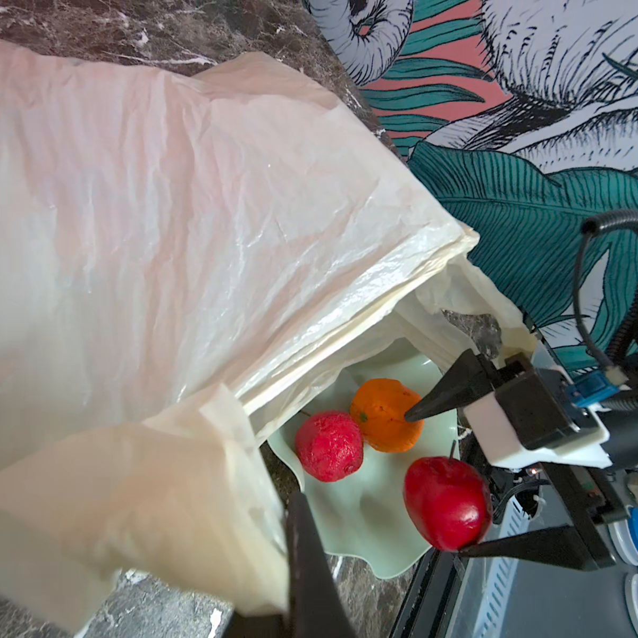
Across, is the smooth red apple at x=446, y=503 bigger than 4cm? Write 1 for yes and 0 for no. 1
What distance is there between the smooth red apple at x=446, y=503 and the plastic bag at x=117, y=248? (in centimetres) 23.6
